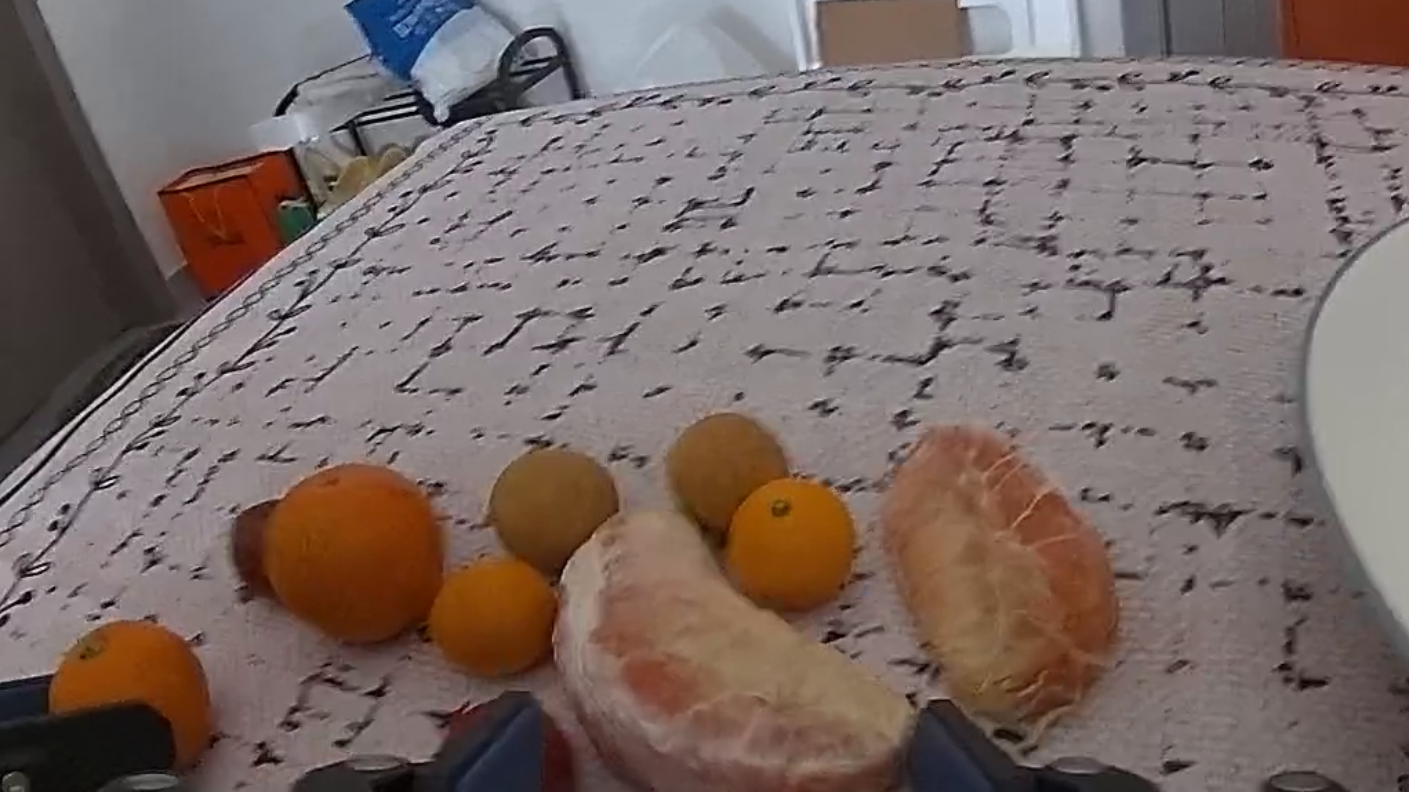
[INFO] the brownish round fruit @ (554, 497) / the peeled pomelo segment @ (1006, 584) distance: 9cm
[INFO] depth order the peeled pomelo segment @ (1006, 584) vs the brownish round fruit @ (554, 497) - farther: The brownish round fruit
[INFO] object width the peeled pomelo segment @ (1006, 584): 4cm
